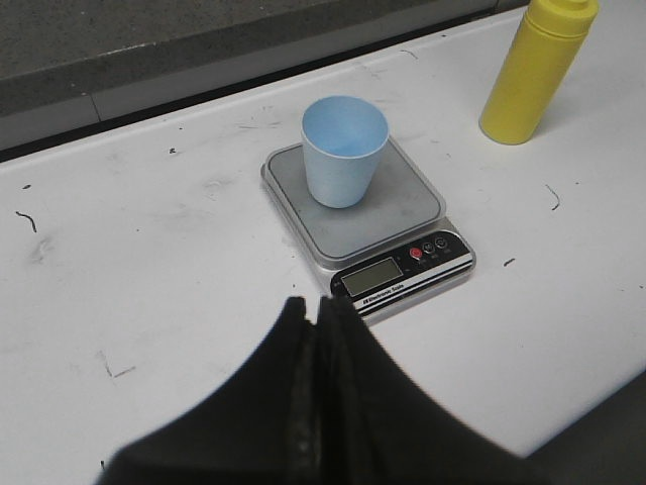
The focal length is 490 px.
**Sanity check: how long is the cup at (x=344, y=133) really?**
Approx. 3.8 inches.

